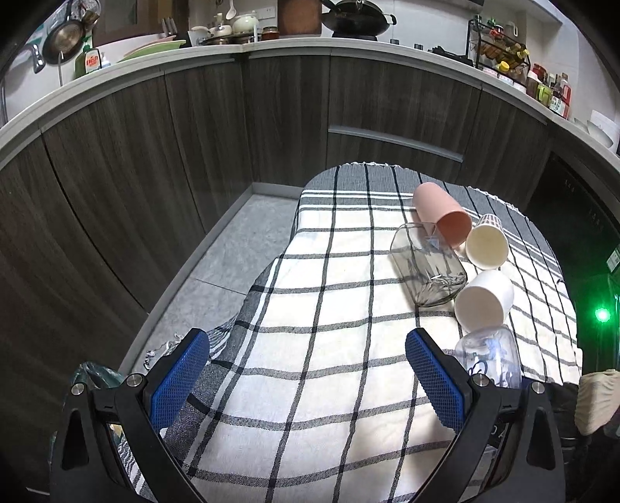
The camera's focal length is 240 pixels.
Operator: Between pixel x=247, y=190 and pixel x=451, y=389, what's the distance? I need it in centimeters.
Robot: Just about 124.4 centimeters.
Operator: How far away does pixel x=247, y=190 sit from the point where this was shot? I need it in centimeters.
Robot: Pixel x=247, y=190 sits about 117.5 centimeters away.
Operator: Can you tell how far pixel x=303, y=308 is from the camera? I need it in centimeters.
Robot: Pixel x=303, y=308 sits about 25.8 centimeters away.
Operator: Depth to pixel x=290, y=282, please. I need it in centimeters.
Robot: Maybe 28.2 centimeters.
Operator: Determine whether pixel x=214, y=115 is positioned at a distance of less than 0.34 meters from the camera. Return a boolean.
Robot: false
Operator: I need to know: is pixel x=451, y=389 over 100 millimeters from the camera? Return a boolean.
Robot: false
